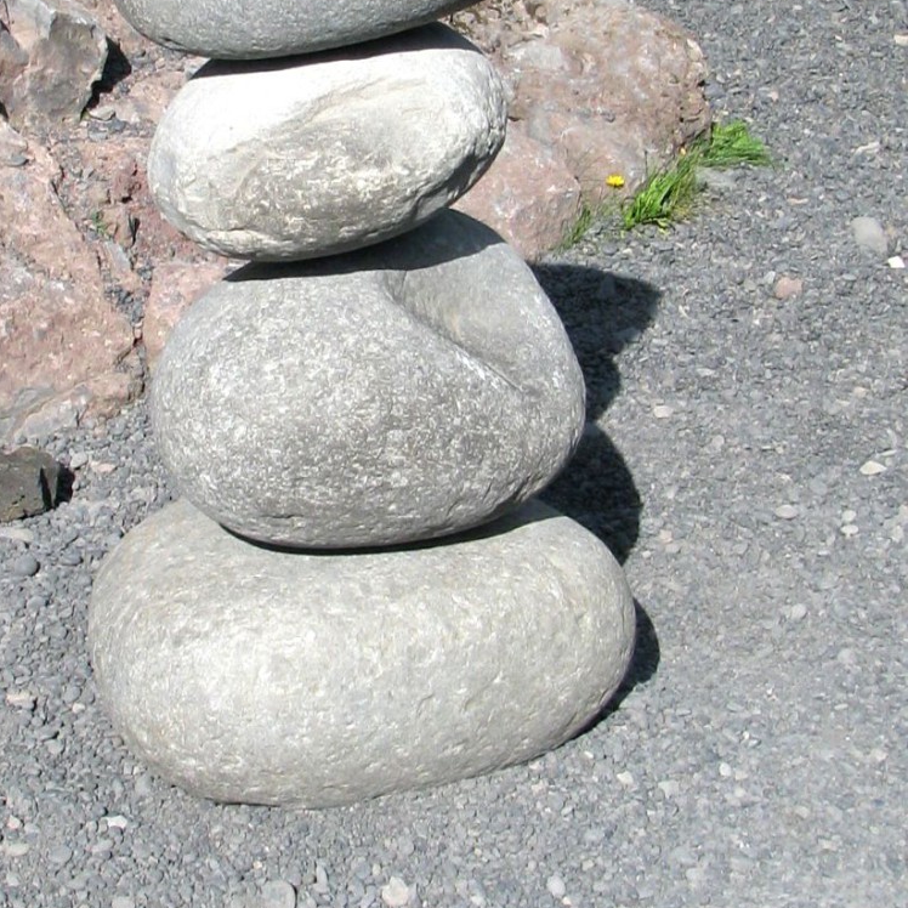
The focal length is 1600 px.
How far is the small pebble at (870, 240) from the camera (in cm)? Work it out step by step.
Opposite edges: (854, 218), (887, 256)
True size ≈ 19.6 cm
Size in pixels = √((887 - 854)² + (256 - 218)²) = 50 px
Distance = focal length · true size / size in pixels = 1600 · 19.6 / 50 = 627.2 cm
